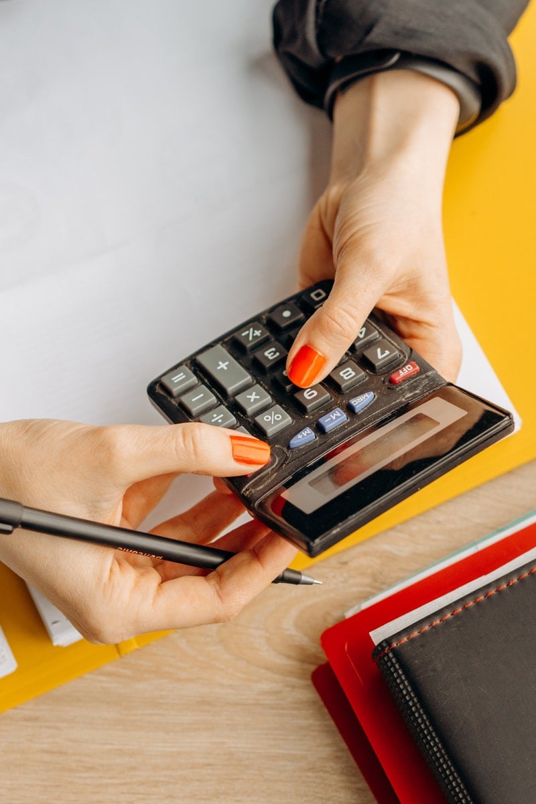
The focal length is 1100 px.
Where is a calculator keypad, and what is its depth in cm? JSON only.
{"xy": [269, 392], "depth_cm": 42.2}
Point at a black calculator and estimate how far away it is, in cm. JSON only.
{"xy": [327, 421], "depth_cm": 40.9}
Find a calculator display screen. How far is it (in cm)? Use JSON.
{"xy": [381, 467], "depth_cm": 38.7}
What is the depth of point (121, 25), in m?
0.549
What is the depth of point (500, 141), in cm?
53.9
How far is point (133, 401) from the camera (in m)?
0.474
